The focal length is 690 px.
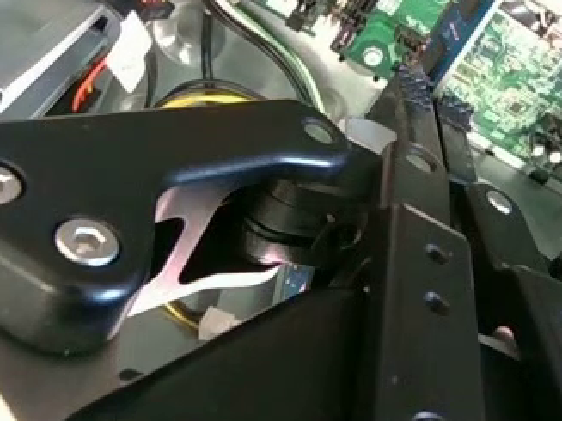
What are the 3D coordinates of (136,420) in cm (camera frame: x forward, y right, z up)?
(6.3, -1.2, -1.8)

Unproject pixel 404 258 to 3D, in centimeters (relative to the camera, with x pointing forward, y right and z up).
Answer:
(8.7, 1.6, -0.6)

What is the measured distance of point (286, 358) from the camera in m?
0.075

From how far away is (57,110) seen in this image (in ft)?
0.838

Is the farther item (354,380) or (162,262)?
(162,262)

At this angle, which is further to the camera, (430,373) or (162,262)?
(162,262)

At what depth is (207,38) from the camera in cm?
28.7

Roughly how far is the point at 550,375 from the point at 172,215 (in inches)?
2.07

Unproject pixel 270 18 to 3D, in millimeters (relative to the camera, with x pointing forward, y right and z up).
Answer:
(277, -4, 79)

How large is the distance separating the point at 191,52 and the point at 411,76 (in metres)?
0.152

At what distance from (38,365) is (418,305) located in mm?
42

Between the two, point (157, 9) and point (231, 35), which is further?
point (231, 35)

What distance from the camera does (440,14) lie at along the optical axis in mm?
255

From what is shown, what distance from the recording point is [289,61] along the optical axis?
28.1 cm

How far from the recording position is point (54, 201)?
7.9 cm

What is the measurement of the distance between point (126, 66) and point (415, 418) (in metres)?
0.159

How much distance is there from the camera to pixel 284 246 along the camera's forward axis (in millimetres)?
112

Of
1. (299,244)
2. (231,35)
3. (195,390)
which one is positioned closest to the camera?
(195,390)

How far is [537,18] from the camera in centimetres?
25.4

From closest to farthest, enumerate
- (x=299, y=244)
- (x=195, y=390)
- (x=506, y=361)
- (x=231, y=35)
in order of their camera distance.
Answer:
(x=195, y=390) < (x=506, y=361) < (x=299, y=244) < (x=231, y=35)

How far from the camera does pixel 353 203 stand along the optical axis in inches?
4.47

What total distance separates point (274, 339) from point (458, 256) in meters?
0.031

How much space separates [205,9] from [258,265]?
0.190m
